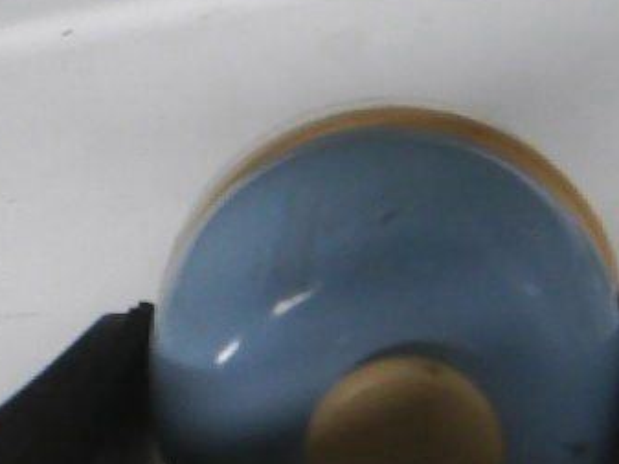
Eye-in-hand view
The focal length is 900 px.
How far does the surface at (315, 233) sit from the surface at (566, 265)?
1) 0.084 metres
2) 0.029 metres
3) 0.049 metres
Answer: 2)
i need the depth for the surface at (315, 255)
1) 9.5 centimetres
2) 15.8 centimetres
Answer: 1)
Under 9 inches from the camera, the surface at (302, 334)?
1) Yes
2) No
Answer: 1)
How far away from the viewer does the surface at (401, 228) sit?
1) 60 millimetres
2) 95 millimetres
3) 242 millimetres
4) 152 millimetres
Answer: 2)
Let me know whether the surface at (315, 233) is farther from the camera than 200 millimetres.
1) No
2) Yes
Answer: 1)
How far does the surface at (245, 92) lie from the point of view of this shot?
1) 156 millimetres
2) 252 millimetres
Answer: 2)
